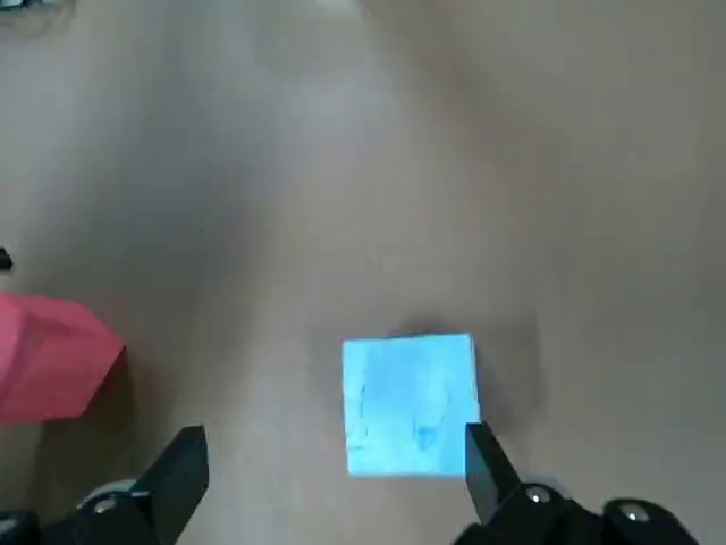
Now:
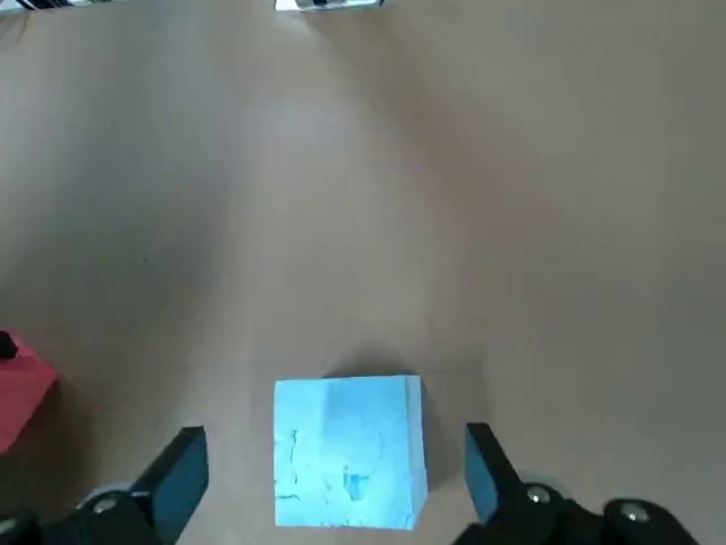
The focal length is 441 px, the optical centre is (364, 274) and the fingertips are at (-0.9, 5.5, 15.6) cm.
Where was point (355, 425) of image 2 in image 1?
[419, 381]
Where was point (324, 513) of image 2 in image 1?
[395, 463]
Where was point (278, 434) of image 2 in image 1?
[348, 391]
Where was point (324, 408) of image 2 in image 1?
[389, 366]
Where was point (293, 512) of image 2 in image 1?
[364, 462]
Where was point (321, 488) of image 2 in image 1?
[391, 440]
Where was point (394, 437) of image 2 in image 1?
[457, 392]
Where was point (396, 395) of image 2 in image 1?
[458, 353]
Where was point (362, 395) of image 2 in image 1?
[424, 354]
